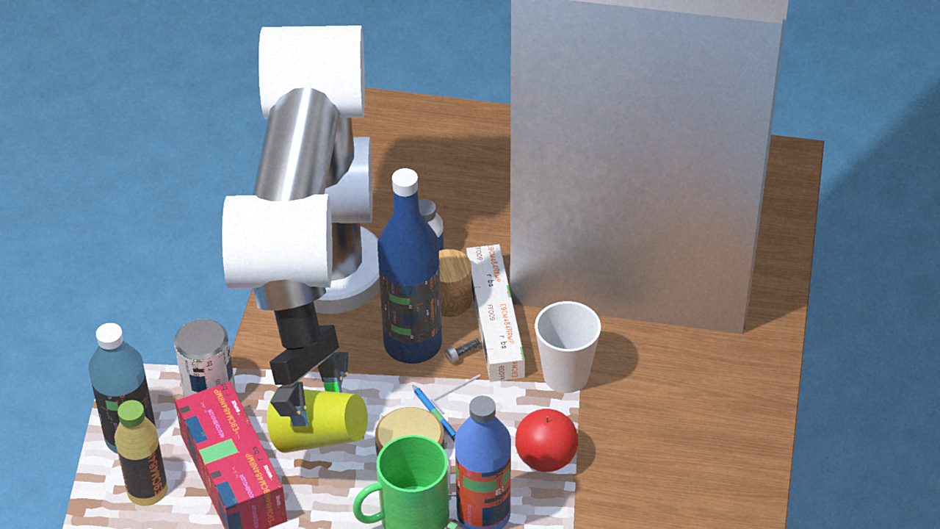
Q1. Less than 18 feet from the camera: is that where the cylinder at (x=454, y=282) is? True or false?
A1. true

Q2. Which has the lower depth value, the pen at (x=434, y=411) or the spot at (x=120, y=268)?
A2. the pen at (x=434, y=411)

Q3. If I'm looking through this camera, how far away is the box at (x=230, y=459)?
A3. 8 feet

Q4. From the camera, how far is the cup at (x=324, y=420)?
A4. 8 feet

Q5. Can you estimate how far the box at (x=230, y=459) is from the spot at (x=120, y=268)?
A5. 5 feet

